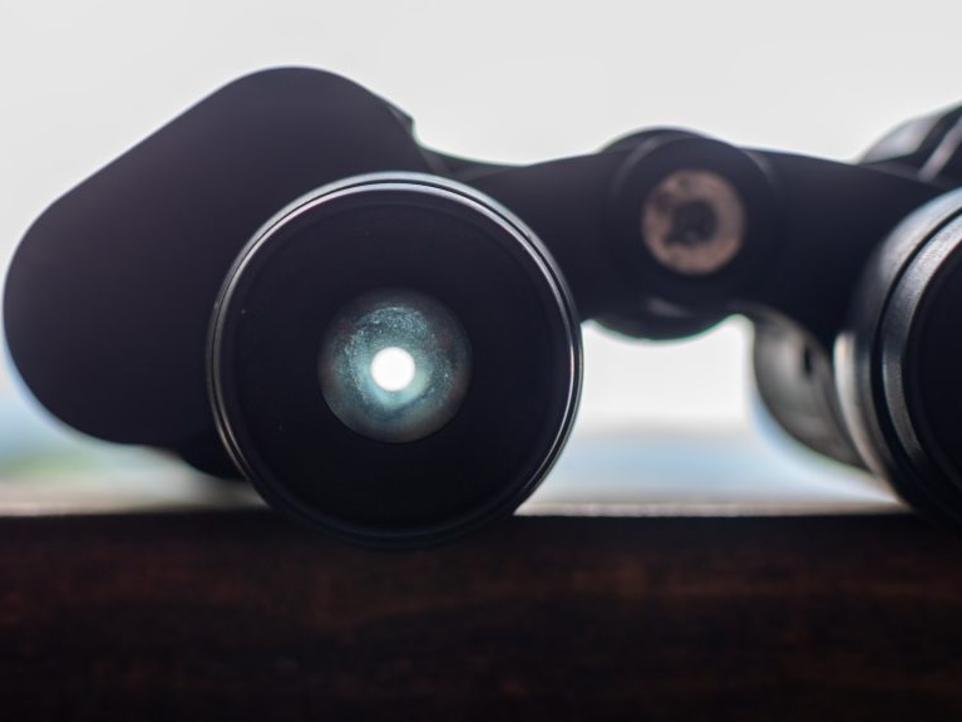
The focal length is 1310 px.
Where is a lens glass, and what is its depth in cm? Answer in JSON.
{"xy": [395, 366], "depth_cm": 14.6}
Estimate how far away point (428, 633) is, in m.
0.166
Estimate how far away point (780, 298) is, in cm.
19.1
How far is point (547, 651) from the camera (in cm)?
16.7
